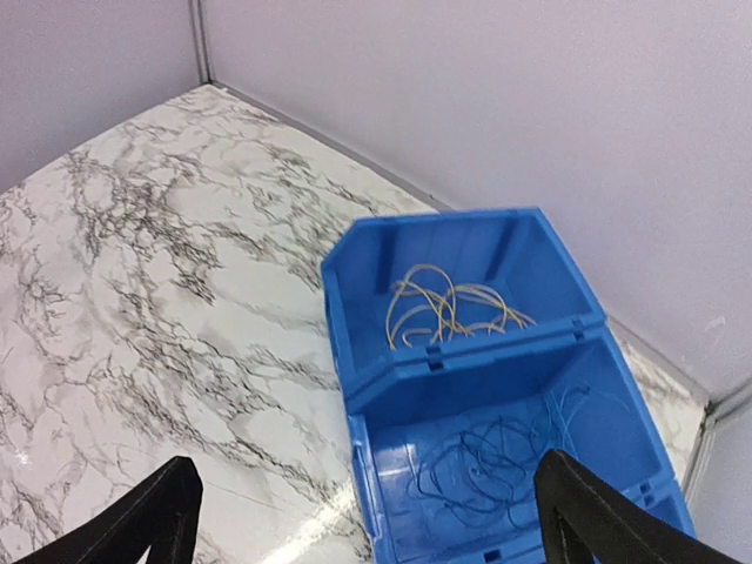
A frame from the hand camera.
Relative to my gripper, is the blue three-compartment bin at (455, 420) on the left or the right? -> right
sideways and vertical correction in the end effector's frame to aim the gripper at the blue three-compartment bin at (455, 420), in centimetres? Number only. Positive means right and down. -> [9, 20]
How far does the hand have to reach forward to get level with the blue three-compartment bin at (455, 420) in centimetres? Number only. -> 21
